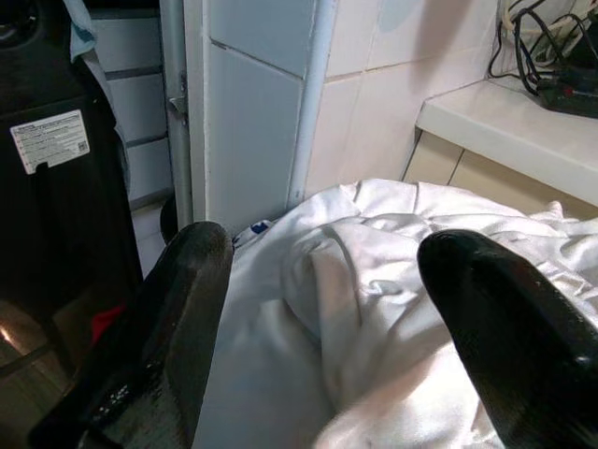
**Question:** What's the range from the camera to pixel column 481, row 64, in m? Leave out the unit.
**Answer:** 0.526

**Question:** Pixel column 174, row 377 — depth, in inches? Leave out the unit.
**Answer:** 2.4

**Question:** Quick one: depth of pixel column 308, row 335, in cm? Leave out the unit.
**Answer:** 17.2

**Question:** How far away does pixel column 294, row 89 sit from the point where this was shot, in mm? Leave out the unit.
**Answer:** 305

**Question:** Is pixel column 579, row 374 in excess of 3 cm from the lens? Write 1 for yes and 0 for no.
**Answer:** 1

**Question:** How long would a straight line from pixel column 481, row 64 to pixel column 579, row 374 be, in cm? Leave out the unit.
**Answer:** 57.1

